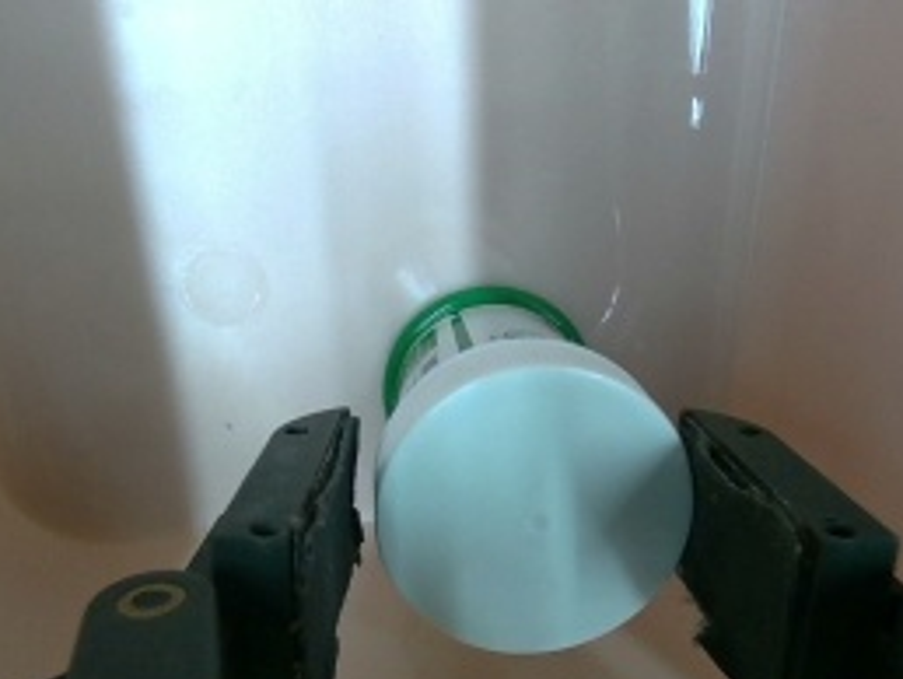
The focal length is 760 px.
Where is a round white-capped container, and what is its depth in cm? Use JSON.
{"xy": [533, 474], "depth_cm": 7.7}
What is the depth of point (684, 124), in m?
0.13
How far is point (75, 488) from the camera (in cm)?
14.4
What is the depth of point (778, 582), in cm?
6.9
